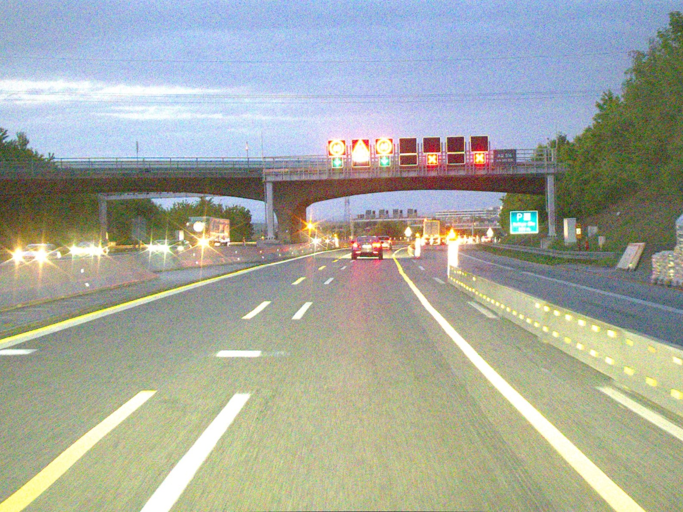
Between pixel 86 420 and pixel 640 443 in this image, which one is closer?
pixel 640 443

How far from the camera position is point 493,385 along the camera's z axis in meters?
14.6

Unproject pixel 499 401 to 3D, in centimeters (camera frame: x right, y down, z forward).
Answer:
(145, 133, 1341)

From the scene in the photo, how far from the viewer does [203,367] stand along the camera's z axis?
16563 millimetres

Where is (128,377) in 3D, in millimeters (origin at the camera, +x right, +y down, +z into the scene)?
(-2236, 1272, 15379)

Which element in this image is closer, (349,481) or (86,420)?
(349,481)

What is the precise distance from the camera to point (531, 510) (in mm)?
8102

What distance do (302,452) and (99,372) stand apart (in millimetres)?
6201

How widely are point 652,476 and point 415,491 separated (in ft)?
5.38

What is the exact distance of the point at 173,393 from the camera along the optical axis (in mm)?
13832

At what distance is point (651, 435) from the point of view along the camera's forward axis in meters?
10.9

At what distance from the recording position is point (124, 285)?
37371 millimetres

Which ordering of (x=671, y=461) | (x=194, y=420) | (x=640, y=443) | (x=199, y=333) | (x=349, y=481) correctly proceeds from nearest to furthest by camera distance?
1. (x=349, y=481)
2. (x=671, y=461)
3. (x=640, y=443)
4. (x=194, y=420)
5. (x=199, y=333)

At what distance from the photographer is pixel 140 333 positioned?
2226 cm

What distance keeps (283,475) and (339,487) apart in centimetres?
55

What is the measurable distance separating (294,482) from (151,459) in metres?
1.40

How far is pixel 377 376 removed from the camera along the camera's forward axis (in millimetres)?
15600

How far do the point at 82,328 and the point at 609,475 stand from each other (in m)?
15.2

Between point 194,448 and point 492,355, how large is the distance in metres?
8.20

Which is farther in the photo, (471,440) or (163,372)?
(163,372)

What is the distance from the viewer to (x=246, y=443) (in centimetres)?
1074

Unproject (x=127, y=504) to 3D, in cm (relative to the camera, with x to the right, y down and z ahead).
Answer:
(-120, 139, 823)

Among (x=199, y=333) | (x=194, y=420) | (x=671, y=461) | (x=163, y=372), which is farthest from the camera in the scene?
(x=199, y=333)
